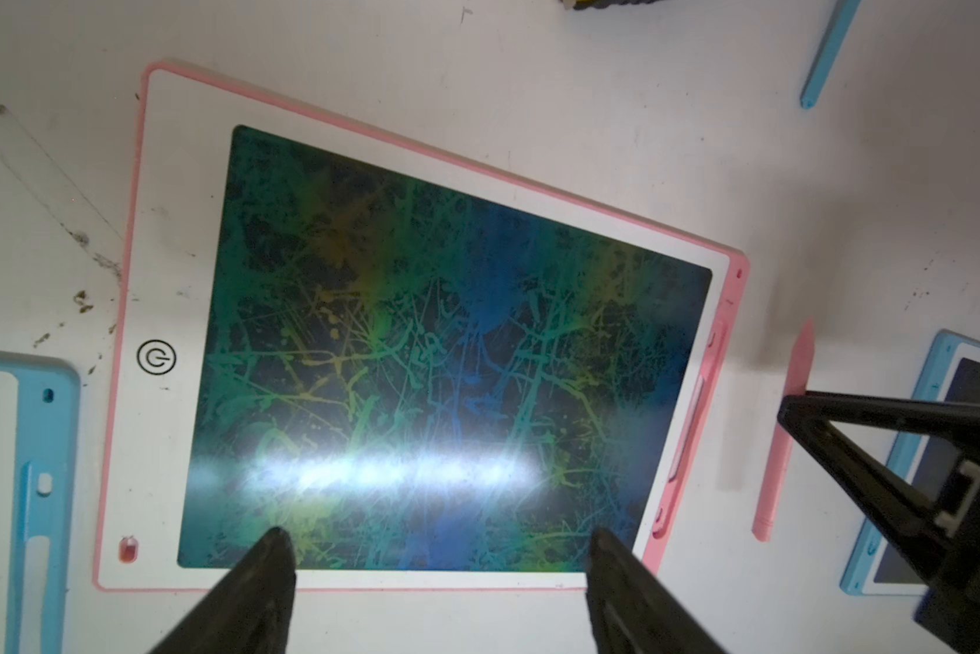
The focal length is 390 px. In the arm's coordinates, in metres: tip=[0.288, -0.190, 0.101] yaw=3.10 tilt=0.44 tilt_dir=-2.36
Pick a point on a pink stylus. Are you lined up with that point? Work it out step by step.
Pink stylus: at (775, 461)
Where the gripper would land: (382, 416)
Error right in the image ≈ 0.240 m
Error up in the image ≈ -0.050 m
Image right, in the arm's axes = (cos(yaw), sin(yaw)) = (cos(3.10), sin(3.10)) = (-0.999, 0.042)
Image up, in the arm's axes = (-sin(yaw), cos(yaw)) = (-0.042, -0.999)
Move = error right × image right + error up × image up = 0.240 × (-0.999, 0.042) + (-0.050) × (-0.042, -0.999) = (-0.238, 0.060) m
Goal = tip + move = (0.288, -0.190) + (-0.238, 0.060) = (0.050, -0.130) m
Length of the move = √((-0.238)² + 0.060²) = 0.245 m
Lined up (within 0.02 m)? 0.245 ≥ 0.02, so no
